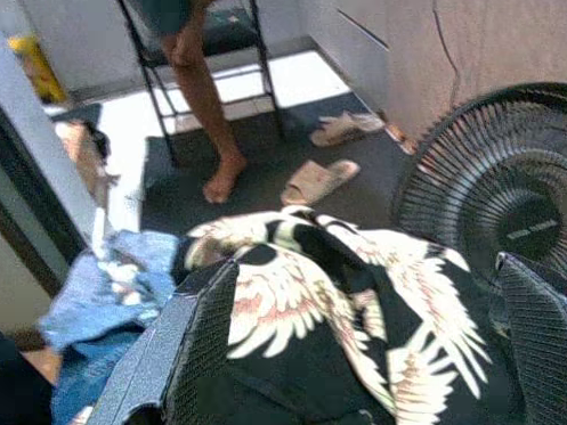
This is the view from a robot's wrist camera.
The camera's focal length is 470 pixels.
Seen from the camera, of pixel column 248, row 345 and pixel column 561, row 296 the further one is pixel column 248, row 345.
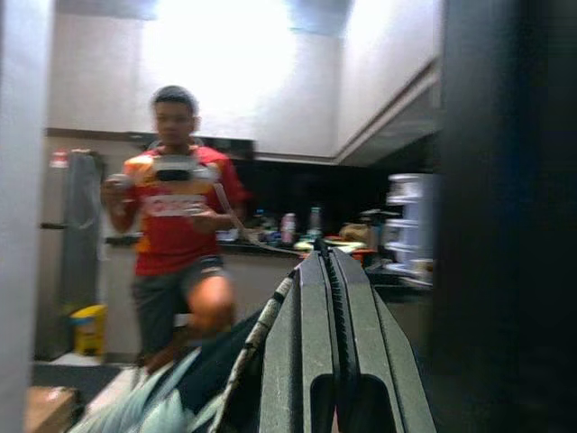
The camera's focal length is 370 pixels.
Seen from the camera, of pixel column 394, row 414 and pixel column 26, row 119 the further one is pixel column 26, row 119.
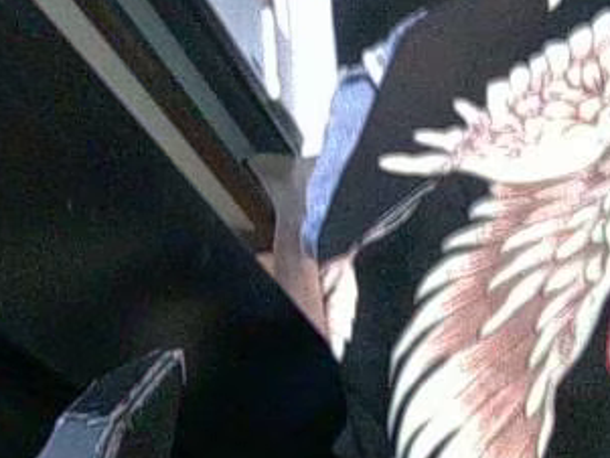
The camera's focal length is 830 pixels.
Seen from the camera, of pixel column 163, row 15 and pixel column 586, row 434 the further one is pixel column 163, row 15.
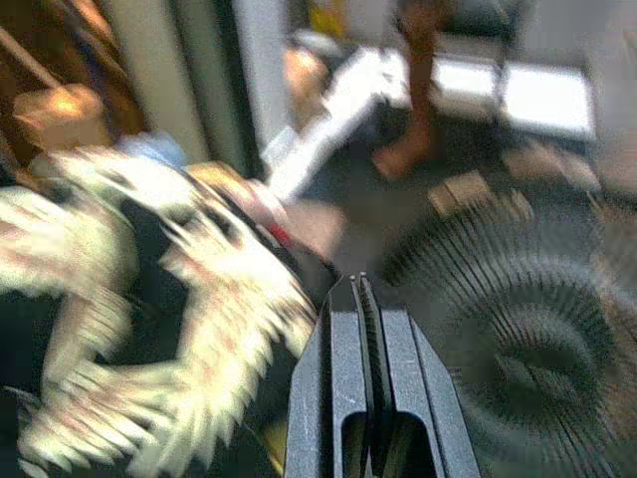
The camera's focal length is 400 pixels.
Seen from the camera, of pixel column 535, row 215 and pixel column 122, row 40 the further one is pixel column 122, row 40.
